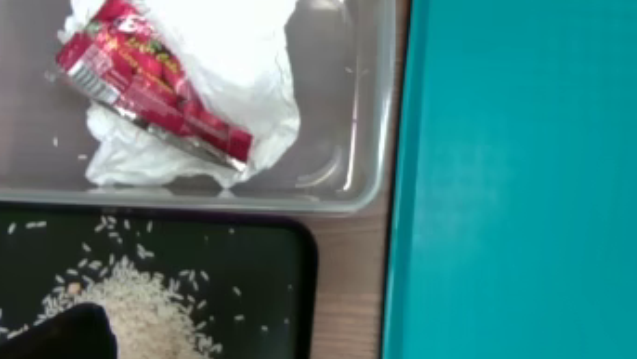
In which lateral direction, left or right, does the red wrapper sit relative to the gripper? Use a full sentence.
Aligning the TCP with the red wrapper requires a shift to the left.
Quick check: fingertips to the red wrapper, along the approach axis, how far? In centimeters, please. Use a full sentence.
The fingertips would come level with the red wrapper after a forward move of 28.5 centimetres.
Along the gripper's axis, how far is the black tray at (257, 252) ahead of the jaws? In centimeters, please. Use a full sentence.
The forward distance from the fingertips along the gripper's axis to the black tray is 27.0 centimetres.
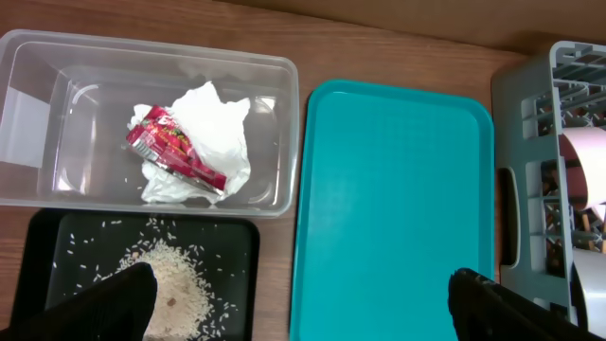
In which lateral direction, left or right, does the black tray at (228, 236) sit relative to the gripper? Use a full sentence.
Aligning the TCP with the black tray requires a shift to the left.
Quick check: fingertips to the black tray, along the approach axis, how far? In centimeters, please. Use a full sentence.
The fingertips would come level with the black tray after a forward move of 27.0 centimetres.
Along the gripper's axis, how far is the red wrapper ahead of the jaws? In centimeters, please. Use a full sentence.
The forward distance from the fingertips along the gripper's axis to the red wrapper is 28.5 centimetres.
